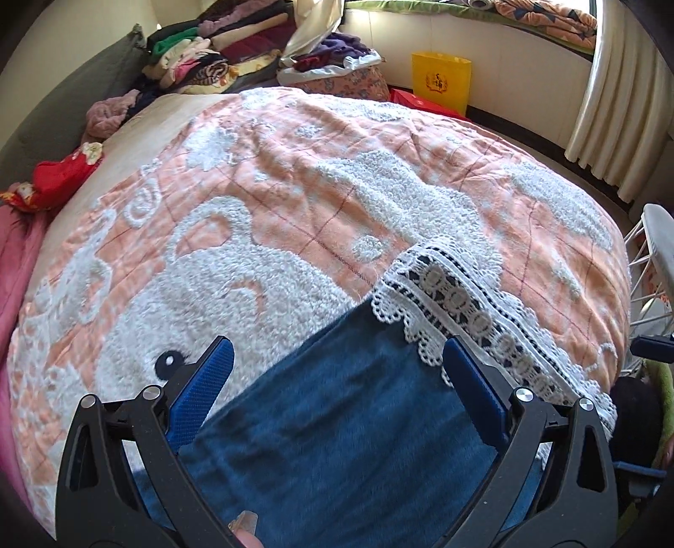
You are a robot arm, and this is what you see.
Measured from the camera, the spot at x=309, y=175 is 22.5 centimeters away.
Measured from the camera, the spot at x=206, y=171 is 28.7 centimeters away.
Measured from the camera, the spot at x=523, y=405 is 5.5 centimeters away.
